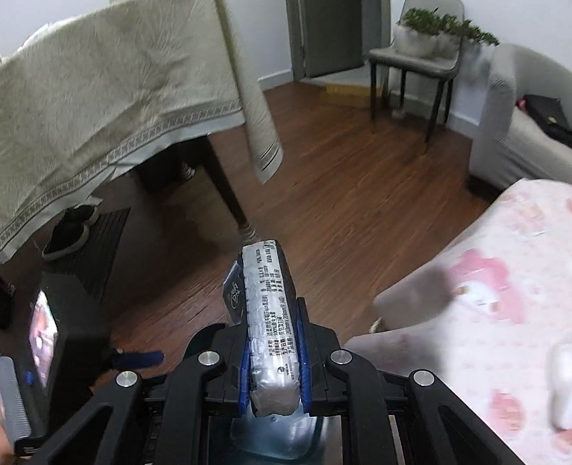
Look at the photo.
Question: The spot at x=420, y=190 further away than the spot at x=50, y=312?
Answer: Yes

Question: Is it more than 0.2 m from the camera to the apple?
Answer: Not in view

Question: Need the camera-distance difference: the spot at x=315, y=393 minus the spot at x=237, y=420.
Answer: -0.420 m

